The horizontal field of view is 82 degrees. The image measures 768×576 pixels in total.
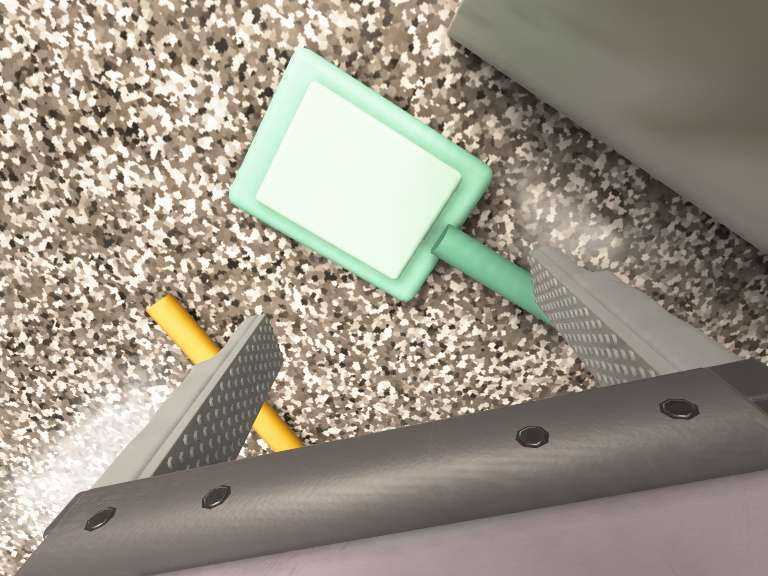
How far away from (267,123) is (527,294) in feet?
0.62

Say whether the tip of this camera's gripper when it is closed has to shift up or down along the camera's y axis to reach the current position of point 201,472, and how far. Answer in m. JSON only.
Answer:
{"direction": "down", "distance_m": 0.024}

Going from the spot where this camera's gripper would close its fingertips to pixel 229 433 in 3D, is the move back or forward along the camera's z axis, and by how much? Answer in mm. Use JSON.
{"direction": "back", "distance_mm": 50}

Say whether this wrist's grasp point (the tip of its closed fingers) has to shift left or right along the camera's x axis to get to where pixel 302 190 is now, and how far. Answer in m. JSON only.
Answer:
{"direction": "left", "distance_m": 0.056}

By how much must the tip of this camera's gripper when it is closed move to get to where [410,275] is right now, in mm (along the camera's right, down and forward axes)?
(11, -17, 104)

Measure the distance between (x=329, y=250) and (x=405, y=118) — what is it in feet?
0.31

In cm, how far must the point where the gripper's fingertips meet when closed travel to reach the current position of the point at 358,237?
10.1

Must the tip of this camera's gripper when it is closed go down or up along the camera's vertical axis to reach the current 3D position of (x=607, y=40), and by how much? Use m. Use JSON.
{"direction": "up", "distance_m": 0.089}

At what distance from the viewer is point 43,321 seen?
0.33 meters

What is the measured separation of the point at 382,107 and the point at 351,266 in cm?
9.9

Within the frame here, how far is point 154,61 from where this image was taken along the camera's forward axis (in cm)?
26.6

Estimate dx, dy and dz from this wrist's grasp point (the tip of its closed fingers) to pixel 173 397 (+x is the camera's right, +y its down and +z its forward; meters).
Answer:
(-0.070, 0.024, -0.053)

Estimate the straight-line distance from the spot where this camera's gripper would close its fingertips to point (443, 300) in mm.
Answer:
131

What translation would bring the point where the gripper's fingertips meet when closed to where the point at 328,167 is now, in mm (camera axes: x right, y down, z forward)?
(-40, -81, 76)

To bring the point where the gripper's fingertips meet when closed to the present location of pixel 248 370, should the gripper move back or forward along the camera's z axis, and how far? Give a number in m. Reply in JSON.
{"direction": "back", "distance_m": 0.027}

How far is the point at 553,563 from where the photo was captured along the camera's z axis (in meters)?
0.05

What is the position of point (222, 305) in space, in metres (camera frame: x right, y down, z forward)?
(-0.117, 0.013, 0.319)

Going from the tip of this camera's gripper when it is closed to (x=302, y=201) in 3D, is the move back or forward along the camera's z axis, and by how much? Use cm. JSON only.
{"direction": "forward", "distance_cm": 8.4}

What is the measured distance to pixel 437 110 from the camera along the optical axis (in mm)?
269

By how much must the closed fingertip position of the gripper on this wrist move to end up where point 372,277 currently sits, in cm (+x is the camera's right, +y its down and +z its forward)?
(-1.4, -1.6, 10.6)
